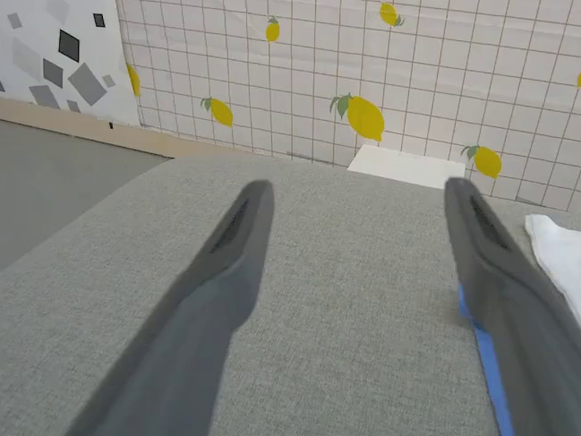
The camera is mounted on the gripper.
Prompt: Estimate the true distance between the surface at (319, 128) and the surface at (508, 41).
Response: 42.1 centimeters

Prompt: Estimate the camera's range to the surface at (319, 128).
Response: 96.1 centimeters

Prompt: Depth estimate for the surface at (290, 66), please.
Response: 90.4 centimeters

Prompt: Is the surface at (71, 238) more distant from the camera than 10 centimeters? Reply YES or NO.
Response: YES

